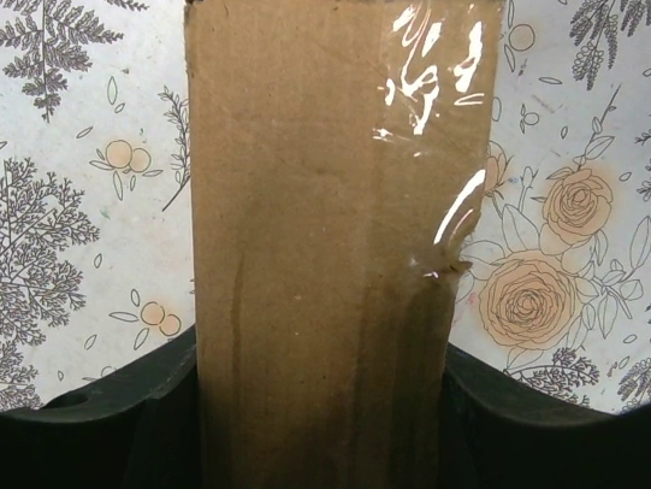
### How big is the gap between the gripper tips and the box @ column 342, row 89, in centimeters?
8.6 centimeters

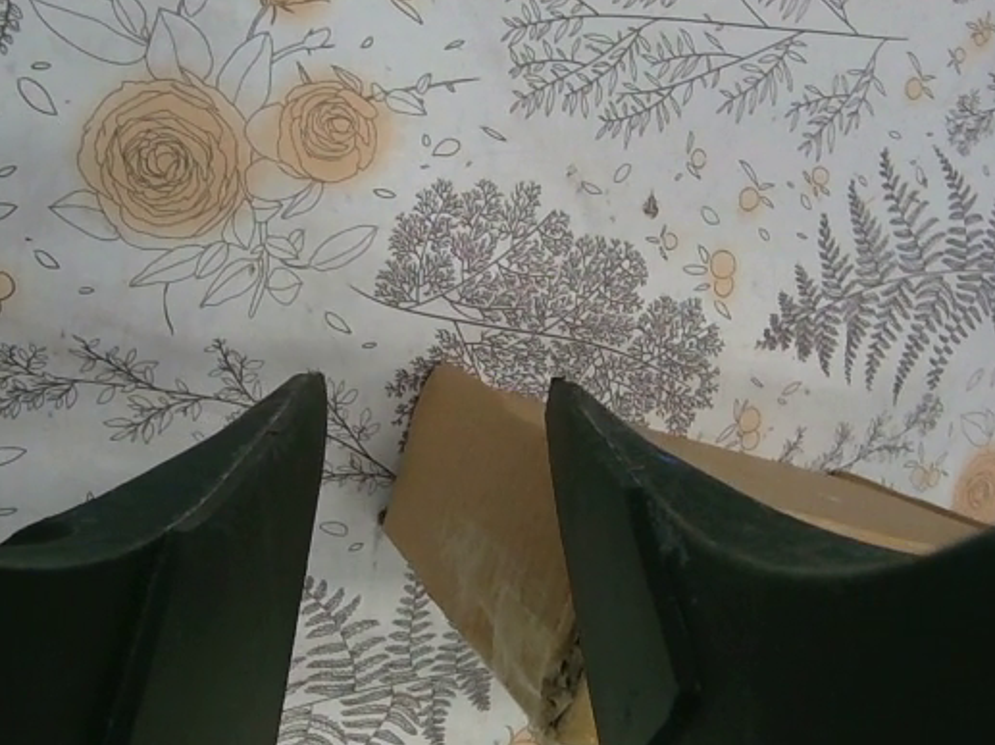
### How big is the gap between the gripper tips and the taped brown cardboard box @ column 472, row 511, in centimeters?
4.3 centimeters

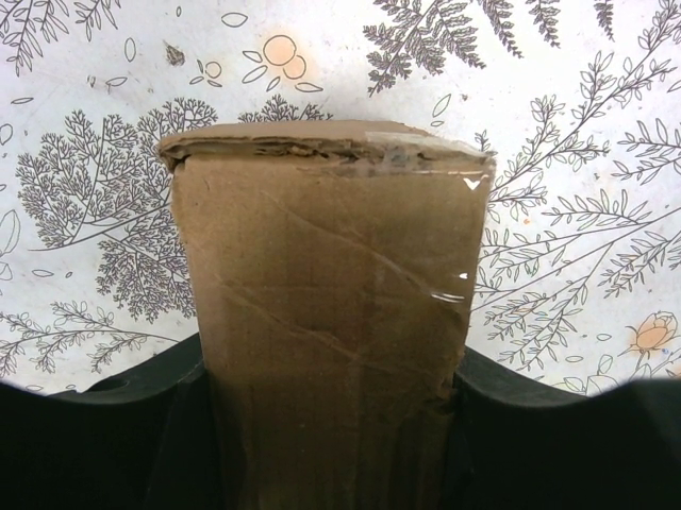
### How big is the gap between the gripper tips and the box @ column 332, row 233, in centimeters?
8.2 centimeters

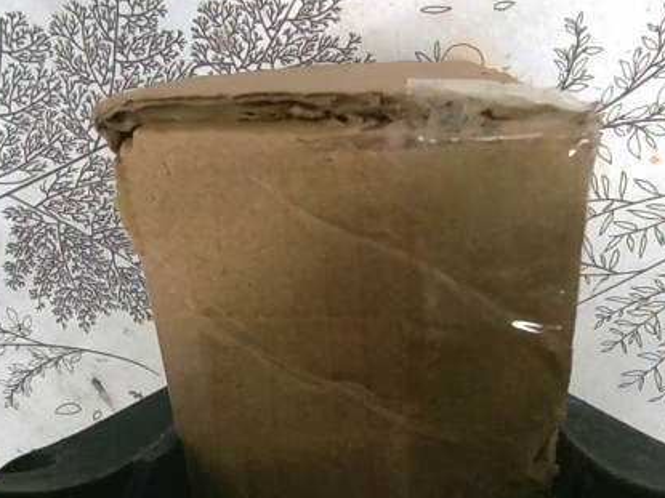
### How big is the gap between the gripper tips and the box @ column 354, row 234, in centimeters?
8.3 centimeters

